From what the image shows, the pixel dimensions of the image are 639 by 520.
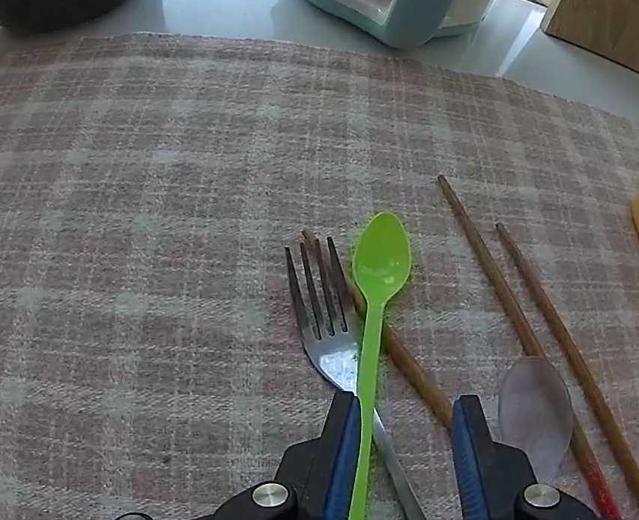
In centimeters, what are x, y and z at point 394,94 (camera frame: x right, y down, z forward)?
(4.2, -10.0, 26.5)

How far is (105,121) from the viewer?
0.222m

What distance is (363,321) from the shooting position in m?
0.185

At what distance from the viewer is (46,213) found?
0.189m

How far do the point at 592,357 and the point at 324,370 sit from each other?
0.432 feet

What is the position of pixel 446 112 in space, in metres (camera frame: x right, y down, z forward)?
(0.074, -0.091, 0.265)

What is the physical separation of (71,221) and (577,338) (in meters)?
0.246

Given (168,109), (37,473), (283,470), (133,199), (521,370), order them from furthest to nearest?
(168,109) > (133,199) > (521,370) > (37,473) > (283,470)

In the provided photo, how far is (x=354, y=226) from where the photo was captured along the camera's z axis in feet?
0.689

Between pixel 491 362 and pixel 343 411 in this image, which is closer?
pixel 343 411

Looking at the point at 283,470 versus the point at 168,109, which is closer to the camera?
the point at 283,470

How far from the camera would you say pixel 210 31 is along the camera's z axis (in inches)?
10.97

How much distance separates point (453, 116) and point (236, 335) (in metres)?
0.185

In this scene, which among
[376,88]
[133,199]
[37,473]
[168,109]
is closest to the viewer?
[37,473]

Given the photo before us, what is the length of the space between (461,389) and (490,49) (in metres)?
0.280

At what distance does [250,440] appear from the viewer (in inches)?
6.15

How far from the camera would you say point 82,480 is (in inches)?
5.42

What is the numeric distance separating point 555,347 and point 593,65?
0.326 meters

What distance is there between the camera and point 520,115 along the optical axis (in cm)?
28.0

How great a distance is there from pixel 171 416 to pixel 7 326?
0.084 metres

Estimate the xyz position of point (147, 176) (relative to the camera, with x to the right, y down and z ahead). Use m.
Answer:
(-0.082, -0.040, 0.207)

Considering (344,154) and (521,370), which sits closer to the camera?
(521,370)

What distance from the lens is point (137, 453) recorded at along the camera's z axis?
14.7 cm
